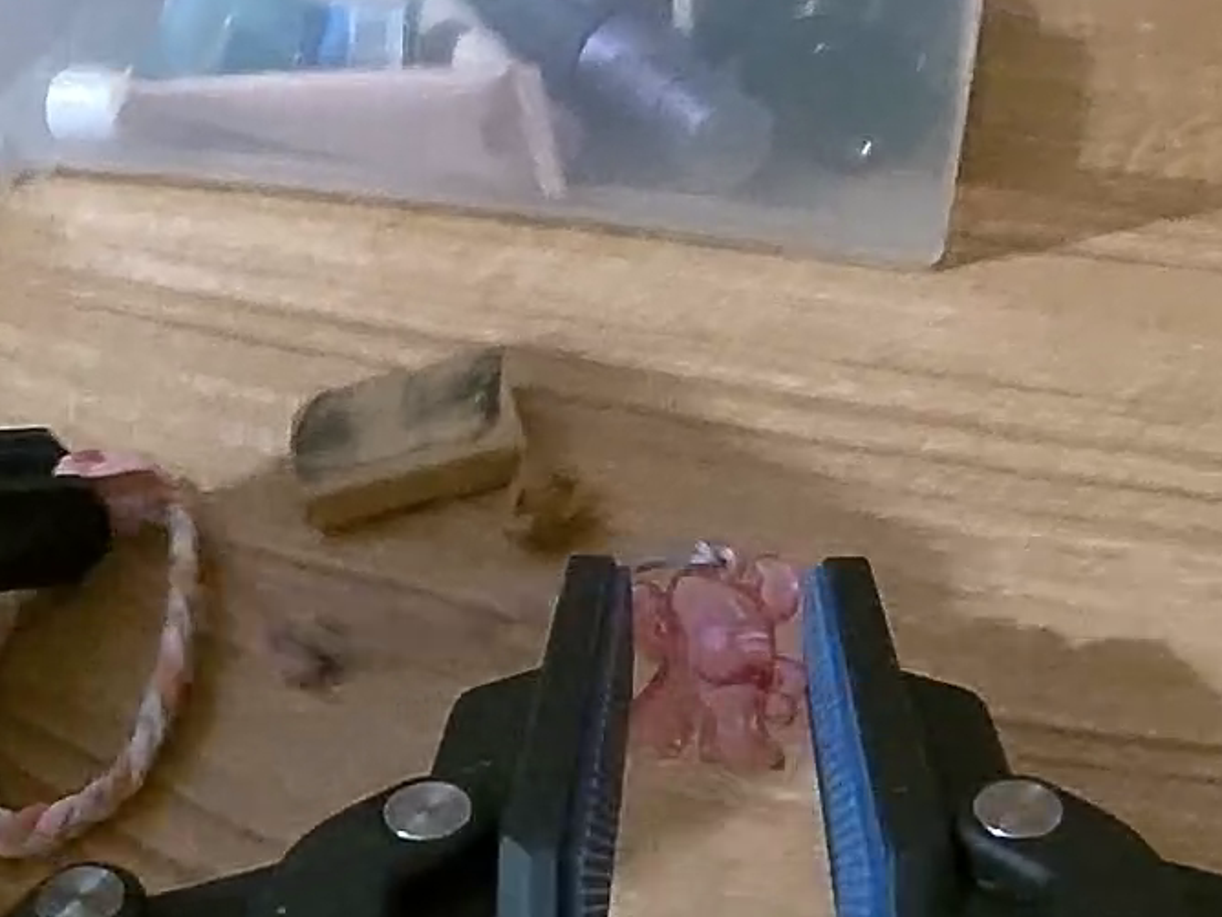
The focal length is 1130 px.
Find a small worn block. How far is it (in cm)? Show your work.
Position in the image: (405, 429)
Endpoints: (291, 470), (516, 411)
Span in the image = √((516 − 291)² + (470 − 411)²) = 233 px
Physical span ≈ 4.0 cm
Depth = focal length × physical span / span in the image = 1130 × 4.0 / 233 = 19.4 cm
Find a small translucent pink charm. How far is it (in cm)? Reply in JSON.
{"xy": [716, 685], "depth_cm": 12.3}
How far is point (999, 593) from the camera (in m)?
0.167
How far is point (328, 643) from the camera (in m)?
0.167
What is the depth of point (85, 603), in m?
0.172
